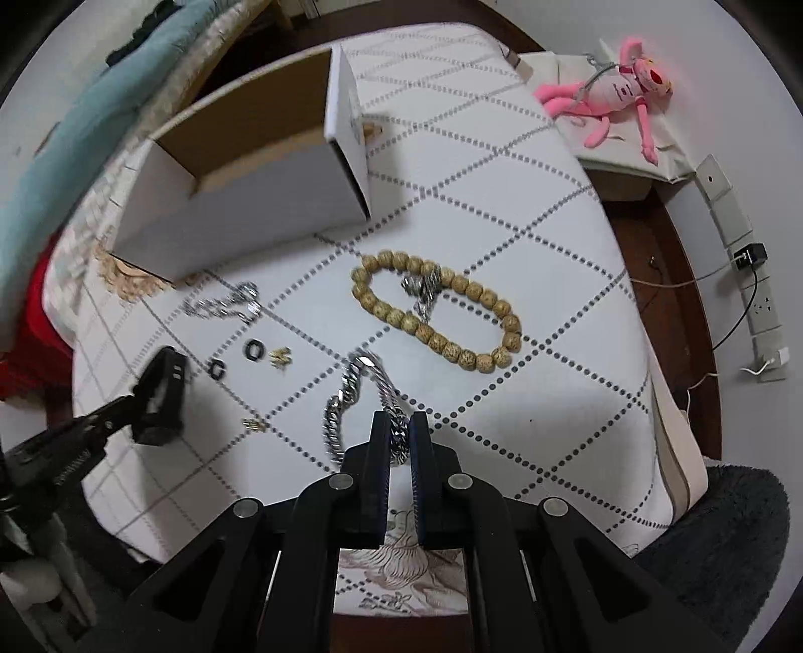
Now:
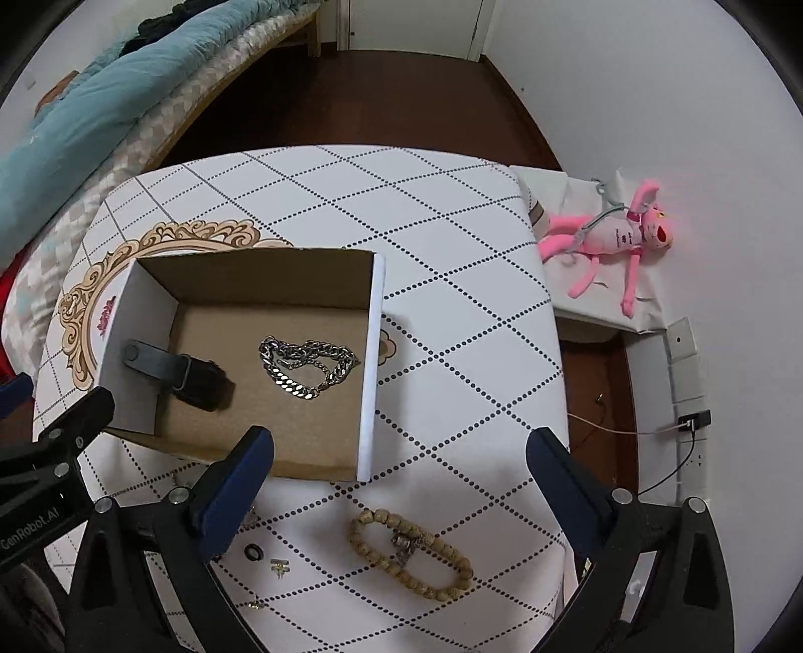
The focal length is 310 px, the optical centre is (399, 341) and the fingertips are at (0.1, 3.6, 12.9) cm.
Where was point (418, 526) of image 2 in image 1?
[430, 261]
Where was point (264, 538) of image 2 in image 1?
[265, 328]
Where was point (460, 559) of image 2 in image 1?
[495, 301]
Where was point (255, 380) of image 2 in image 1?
[251, 190]
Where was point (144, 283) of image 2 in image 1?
[159, 157]
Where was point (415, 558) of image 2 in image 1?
[439, 310]
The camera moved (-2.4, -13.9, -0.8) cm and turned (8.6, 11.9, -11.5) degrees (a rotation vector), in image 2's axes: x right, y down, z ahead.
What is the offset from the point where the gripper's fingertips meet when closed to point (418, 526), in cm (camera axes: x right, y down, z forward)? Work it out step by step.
In image 1: (430, 261)
Lens distortion: too large to triangulate
Estimated depth ≈ 17.8 cm
Right of the camera ≈ 1.3 cm
Down from the camera ≈ 12.2 cm
Offset = (right, down, depth) - fingertips = (1.3, 12.2, 17.8) - (0.1, 3.6, 12.9) = (1.2, 8.6, 4.9) cm
Between the fingers? no
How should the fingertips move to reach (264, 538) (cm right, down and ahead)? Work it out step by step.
In image 1: (265, 328)
Lens distortion: too large to triangulate
Estimated depth ≈ 16.7 cm
Right of the camera ≈ -9.3 cm
Down from the camera ≈ 13.6 cm
Offset = (right, down, depth) - fingertips = (-9.3, 13.6, 16.7) - (0.1, 3.6, 12.9) = (-9.4, 10.0, 3.8) cm
Between the fingers? no
